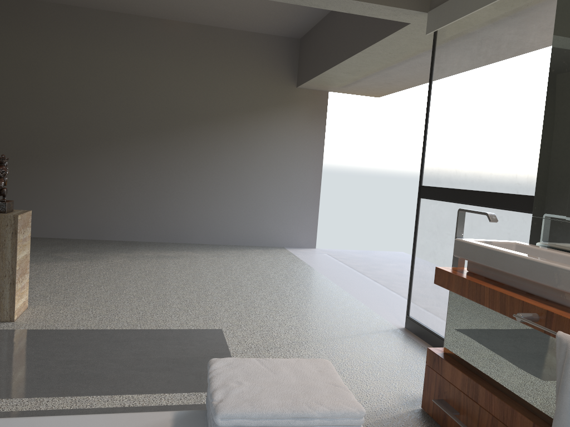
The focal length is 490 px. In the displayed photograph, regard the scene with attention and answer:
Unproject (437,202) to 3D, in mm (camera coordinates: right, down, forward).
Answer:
(1798, -76, 5831)

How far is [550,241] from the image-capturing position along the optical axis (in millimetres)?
2291

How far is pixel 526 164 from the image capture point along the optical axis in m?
4.73

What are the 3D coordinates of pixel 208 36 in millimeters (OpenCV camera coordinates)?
(-1041, -2345, 6715)

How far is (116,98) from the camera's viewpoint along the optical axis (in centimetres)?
651

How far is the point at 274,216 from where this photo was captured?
7.17 m

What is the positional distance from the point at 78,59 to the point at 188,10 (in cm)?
158

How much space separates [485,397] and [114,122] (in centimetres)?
581

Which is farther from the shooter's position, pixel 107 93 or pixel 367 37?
pixel 107 93

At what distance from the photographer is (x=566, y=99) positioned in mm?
2247

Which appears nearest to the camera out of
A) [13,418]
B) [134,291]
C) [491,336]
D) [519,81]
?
[13,418]

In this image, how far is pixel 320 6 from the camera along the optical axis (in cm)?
356

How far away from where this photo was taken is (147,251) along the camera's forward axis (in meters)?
6.08

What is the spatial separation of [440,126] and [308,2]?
3071 millimetres

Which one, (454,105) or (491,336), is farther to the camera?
(454,105)

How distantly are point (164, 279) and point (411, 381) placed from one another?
2671mm

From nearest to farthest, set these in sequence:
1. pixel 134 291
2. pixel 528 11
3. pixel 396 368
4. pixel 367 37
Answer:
pixel 396 368, pixel 134 291, pixel 367 37, pixel 528 11

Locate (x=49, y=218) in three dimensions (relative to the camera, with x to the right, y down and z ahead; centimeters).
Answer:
(-308, 13, 645)

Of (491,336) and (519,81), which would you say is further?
(519,81)

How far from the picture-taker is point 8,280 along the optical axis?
317 centimetres

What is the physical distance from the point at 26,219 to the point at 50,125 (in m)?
3.47

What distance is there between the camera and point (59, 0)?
6.11m

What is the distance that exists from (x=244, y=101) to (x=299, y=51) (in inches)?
42.0
